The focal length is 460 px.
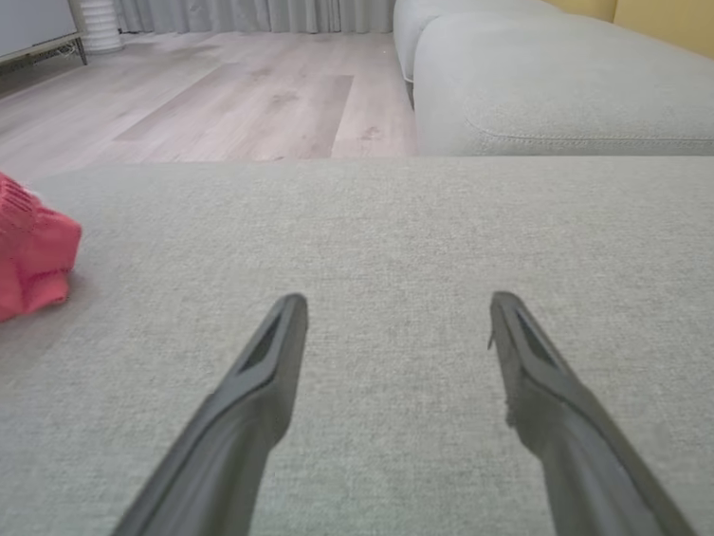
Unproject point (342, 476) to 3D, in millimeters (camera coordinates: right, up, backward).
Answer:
(-4, -69, -154)

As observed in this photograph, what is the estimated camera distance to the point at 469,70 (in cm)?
77.7

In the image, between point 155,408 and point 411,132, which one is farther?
point 411,132

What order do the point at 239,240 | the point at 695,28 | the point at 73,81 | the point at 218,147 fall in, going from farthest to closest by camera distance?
the point at 73,81 > the point at 218,147 > the point at 695,28 > the point at 239,240

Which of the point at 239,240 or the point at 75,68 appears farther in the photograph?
the point at 75,68

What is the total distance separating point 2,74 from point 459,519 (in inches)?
121.22

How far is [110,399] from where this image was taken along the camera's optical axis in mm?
187

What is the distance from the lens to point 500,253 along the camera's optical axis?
246mm

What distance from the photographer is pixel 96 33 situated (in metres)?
2.75

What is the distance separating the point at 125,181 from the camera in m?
0.39

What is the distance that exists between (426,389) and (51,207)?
1.025 feet

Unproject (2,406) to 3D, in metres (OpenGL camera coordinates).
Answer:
(-0.140, -0.055, -0.190)

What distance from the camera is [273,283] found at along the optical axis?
241 mm

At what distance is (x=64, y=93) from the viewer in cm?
208.3

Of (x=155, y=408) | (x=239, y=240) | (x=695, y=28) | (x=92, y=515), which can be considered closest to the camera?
(x=92, y=515)

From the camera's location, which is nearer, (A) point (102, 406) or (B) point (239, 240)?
(A) point (102, 406)

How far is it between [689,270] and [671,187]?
0.390 ft

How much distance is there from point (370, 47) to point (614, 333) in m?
2.96

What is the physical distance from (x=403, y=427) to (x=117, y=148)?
1607mm

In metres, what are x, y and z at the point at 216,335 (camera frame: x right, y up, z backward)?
(-0.062, -0.030, -0.212)

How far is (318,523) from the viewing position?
5.64 inches

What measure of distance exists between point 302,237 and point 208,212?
7.9cm

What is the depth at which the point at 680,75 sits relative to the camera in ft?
2.15
